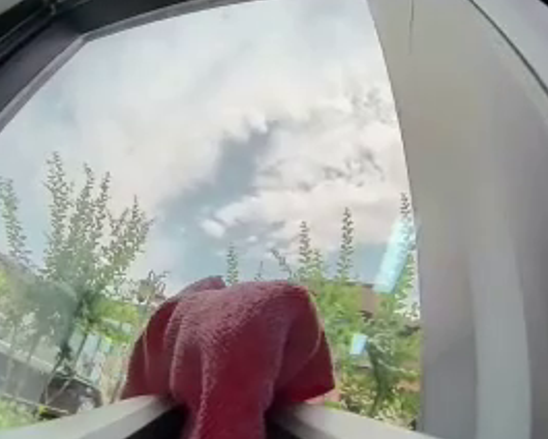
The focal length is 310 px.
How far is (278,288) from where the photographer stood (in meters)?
0.094

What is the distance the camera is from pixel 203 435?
0.071 meters

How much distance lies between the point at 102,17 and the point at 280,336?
2.172 ft

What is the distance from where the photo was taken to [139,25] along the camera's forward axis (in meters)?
0.520

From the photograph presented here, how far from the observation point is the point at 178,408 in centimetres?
8.0

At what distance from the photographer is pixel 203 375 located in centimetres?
7.9

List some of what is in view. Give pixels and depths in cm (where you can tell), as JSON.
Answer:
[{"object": "glass", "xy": [187, 177]}, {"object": "cloth", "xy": [222, 408], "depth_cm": 7.3}]

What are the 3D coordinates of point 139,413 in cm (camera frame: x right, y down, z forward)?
(-3.6, 5.4, 7.2)

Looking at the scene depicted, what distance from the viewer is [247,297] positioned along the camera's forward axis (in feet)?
0.303

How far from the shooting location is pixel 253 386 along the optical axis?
7.7 centimetres

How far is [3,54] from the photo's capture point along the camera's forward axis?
359 millimetres

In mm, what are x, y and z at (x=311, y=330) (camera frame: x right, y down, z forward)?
(12, 35, 96)
